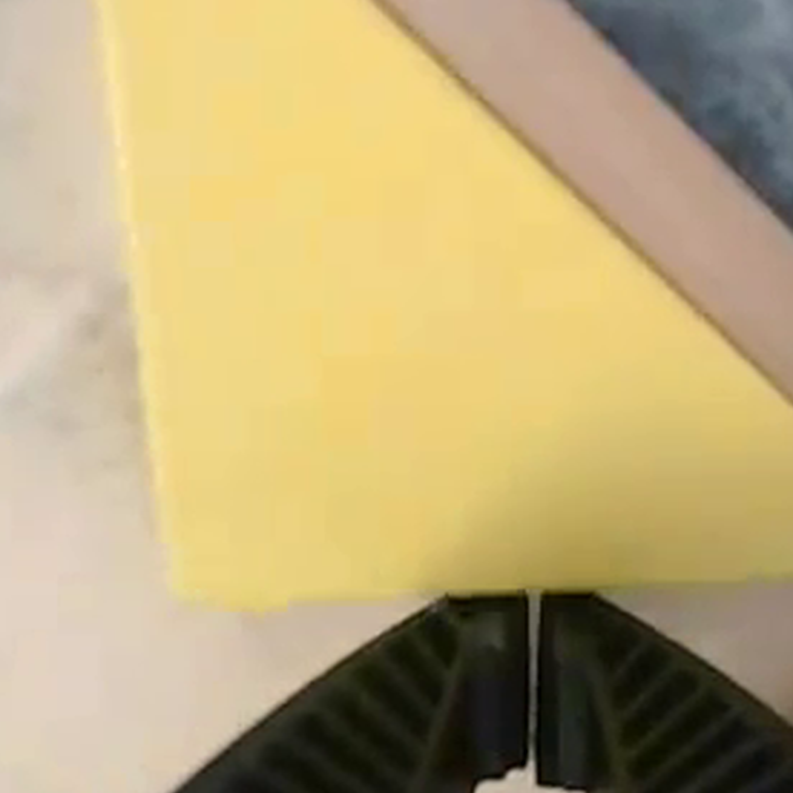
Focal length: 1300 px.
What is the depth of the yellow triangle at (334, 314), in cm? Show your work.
Actual size ≈ 4.6 cm
Edge pixels: (159, 496), (509, 135)
Size in pixels = √((509 - 159)² + (496 - 135)²) = 503 px
Depth = focal length · actual size / size in pixels = 1300 · 4.6 / 503 = 11.9 cm
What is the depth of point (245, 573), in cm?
12.4
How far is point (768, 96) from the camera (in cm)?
11.8
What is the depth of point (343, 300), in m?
0.117
